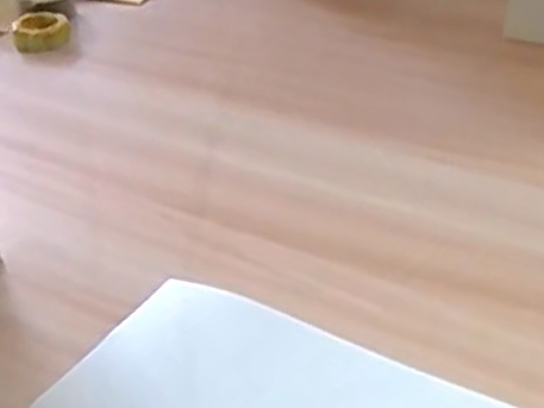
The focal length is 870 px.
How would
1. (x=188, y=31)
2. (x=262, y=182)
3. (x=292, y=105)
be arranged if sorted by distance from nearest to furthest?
(x=262, y=182), (x=292, y=105), (x=188, y=31)

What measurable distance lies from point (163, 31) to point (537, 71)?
1.345 ft

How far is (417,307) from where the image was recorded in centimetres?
64.2

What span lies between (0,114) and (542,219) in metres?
0.508

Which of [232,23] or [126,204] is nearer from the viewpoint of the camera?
[126,204]

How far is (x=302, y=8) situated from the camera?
3.485 ft

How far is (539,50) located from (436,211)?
1.013 feet

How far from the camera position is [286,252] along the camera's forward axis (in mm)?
673

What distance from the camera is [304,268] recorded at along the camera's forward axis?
2.170 ft

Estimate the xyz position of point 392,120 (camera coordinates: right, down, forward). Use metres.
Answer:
(0.111, -0.078, 0.838)

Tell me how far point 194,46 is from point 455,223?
0.396m

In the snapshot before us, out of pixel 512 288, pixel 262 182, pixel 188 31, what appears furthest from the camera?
pixel 188 31

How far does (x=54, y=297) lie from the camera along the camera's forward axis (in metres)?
0.625

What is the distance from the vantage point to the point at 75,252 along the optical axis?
669mm

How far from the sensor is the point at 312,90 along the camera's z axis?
0.876 metres

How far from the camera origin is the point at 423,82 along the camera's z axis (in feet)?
2.932

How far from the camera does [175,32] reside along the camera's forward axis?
1.016 m

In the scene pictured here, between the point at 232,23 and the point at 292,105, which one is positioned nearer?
the point at 292,105

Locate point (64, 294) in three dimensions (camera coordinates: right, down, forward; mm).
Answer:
(-150, 66, 627)

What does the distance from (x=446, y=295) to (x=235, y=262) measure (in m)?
0.153

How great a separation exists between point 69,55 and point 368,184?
400 mm

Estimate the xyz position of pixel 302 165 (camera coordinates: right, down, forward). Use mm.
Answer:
(26, -33, 770)

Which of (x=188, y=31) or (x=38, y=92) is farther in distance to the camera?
(x=188, y=31)
